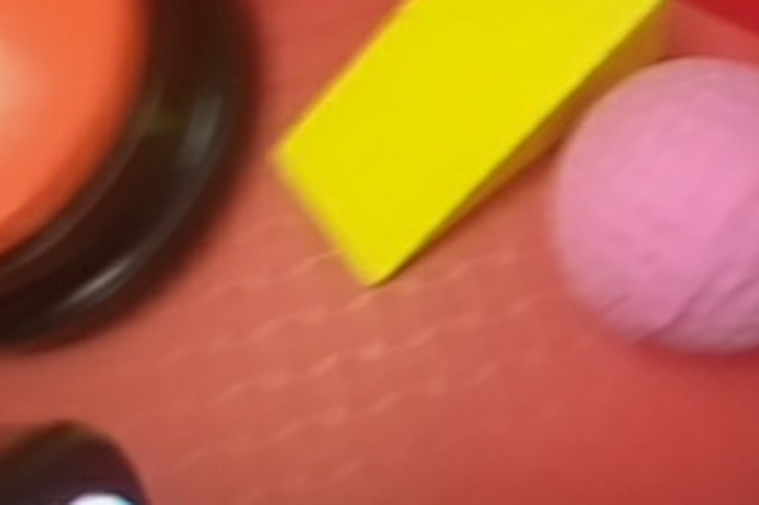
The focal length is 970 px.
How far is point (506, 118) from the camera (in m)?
0.143
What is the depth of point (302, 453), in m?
0.145
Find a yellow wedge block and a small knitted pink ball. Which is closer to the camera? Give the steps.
Yellow wedge block: at (535, 10), depth ≈ 14.2 cm
Small knitted pink ball: at (710, 182), depth ≈ 11.6 cm
Compare the depths: 11.6 < 14.2
Closer to the camera: small knitted pink ball
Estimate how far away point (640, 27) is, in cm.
14.0
